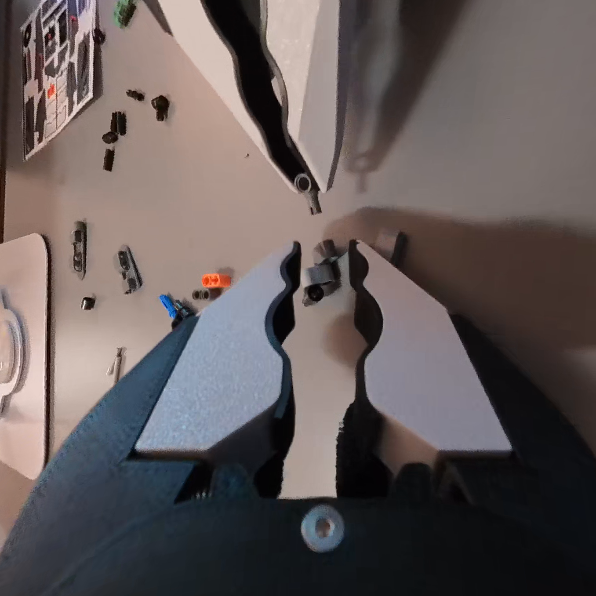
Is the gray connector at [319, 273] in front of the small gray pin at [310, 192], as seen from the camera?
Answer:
no
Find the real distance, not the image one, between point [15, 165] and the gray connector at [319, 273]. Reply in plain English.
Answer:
Best guess: 41.7 cm.
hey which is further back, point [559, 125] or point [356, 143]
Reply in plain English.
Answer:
Looks like point [356, 143].
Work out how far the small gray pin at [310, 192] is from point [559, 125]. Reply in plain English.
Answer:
Close to 8.6 cm.
